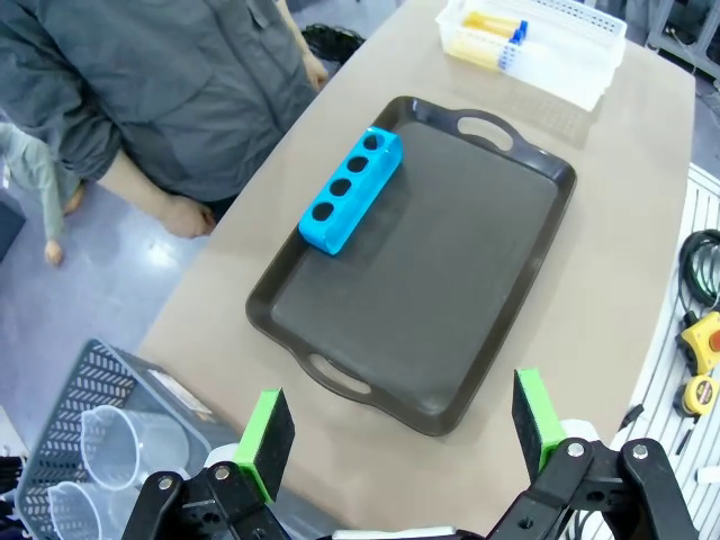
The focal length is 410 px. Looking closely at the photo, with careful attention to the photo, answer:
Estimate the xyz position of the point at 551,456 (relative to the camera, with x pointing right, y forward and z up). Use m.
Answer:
(0.044, 0.081, -0.041)

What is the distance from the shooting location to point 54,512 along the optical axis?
0.34 metres

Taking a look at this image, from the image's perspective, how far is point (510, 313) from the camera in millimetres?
442

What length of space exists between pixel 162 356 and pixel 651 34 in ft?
8.00

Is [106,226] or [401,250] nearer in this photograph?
[401,250]

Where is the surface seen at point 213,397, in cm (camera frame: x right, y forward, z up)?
(-18.9, 48.2, -15.4)

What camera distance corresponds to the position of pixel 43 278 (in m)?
1.76

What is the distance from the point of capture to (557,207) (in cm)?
48.0

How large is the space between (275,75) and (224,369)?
1.485ft

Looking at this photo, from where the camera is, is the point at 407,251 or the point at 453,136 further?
the point at 453,136

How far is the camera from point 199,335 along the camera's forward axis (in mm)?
513

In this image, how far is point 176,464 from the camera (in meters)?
0.43

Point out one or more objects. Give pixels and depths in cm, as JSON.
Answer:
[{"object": "tubes", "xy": [495, 26], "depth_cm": 58.9}, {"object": "rack", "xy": [350, 189], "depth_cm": 48.0}]

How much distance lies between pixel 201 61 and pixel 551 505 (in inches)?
23.89

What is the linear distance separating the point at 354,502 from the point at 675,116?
2.533 feet

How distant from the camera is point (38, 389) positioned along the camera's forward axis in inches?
60.90

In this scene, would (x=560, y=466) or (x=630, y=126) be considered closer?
(x=560, y=466)

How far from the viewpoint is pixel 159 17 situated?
1.347 feet
